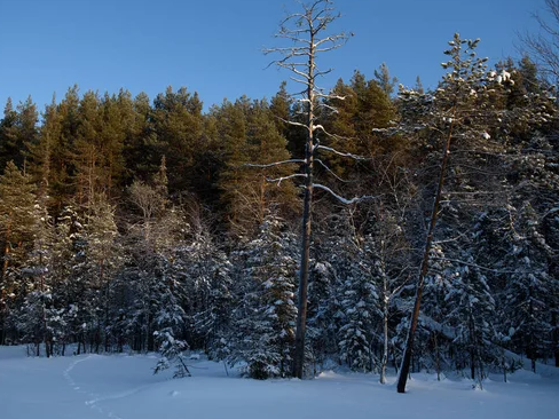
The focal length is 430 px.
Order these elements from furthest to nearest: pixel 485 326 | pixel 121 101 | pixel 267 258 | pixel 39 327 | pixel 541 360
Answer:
1. pixel 121 101
2. pixel 39 327
3. pixel 541 360
4. pixel 485 326
5. pixel 267 258

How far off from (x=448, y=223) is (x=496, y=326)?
215 inches

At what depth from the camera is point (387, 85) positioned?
38302 millimetres

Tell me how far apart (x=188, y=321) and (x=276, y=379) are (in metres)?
15.4

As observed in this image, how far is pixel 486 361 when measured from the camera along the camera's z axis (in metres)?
19.3

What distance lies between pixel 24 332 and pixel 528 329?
34.0 meters

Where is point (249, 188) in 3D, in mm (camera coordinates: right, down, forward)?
(-1925, -1331, 26947)

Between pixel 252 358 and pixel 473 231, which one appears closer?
pixel 252 358

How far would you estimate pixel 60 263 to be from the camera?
3006cm

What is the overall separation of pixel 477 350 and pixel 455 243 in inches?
184

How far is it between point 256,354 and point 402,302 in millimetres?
7295

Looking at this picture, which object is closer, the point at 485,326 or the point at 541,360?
the point at 485,326

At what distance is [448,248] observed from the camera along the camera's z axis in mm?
18719

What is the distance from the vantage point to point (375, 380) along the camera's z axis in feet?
47.0

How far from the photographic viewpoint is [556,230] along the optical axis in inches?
828

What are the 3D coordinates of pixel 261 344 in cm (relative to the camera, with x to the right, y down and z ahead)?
(-57, 424, 1364)

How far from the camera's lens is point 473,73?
11314 millimetres

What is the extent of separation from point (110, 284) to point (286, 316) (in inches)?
748

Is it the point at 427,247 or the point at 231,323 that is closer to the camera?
the point at 427,247

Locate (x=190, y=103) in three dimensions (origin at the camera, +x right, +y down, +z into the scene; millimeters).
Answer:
(-9459, -11265, 45156)

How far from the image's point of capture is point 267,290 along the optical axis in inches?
585

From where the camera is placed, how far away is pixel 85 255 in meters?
30.4

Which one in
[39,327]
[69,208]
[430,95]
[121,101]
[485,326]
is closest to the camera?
[430,95]
